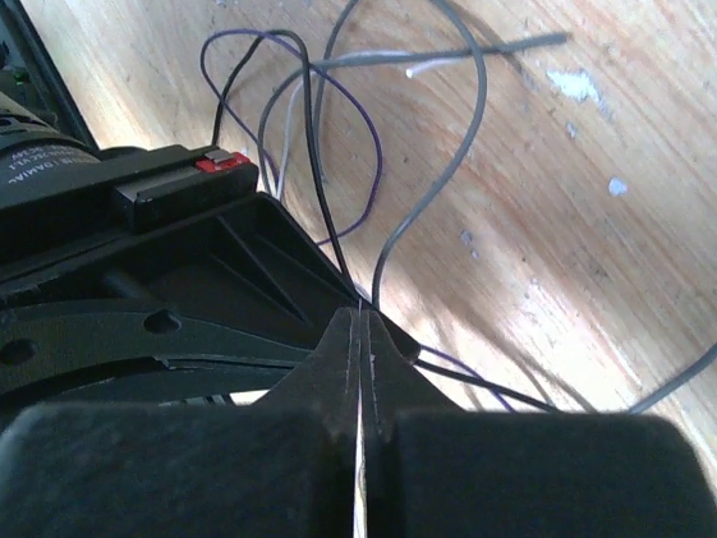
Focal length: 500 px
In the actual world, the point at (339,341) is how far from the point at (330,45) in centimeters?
Approx. 15.2 centimetres
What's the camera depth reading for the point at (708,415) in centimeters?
Approx. 14.4 centimetres
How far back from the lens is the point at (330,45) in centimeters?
Approx. 21.5 centimetres
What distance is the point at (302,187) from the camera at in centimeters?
Approx. 23.8 centimetres
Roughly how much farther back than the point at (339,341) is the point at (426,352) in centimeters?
Approx. 9.4 centimetres
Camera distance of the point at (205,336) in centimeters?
Approx. 14.1 centimetres
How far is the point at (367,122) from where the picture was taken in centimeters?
Approx. 20.8 centimetres
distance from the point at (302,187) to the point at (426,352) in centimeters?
Approx. 9.6 centimetres
